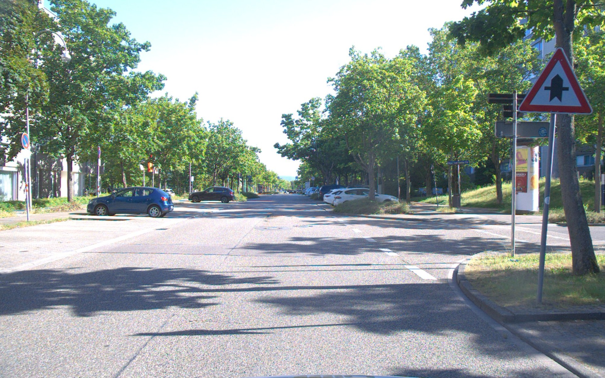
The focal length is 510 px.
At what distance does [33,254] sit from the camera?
38.0 feet

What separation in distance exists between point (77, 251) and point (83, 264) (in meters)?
2.21

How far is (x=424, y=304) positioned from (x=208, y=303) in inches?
113

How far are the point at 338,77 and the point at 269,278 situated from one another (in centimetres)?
2537

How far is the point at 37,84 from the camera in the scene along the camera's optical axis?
2059cm

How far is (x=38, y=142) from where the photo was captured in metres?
24.1

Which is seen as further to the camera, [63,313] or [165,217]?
[165,217]

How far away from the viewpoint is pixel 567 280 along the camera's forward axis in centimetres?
765

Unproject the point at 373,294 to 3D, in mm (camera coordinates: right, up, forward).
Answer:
(961, -1506, 7435)

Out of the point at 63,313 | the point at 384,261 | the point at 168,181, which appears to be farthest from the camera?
the point at 168,181

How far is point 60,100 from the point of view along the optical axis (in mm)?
24792

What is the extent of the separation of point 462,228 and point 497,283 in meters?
12.8

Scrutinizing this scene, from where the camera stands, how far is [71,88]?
24.4 meters

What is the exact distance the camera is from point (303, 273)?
8998 millimetres

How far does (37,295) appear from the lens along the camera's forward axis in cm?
717

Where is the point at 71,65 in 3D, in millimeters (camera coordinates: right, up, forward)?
(-11553, 5618, 24907)

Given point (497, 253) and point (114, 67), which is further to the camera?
point (114, 67)

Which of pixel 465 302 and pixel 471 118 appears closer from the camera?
pixel 465 302

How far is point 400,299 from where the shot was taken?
7039mm

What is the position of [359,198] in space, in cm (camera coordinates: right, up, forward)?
(341, -81, 3333)

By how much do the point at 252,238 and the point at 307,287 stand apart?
7392 mm

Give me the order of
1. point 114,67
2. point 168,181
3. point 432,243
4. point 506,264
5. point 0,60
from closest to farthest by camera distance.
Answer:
1. point 506,264
2. point 432,243
3. point 0,60
4. point 114,67
5. point 168,181

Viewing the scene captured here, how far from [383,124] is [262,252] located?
18745mm
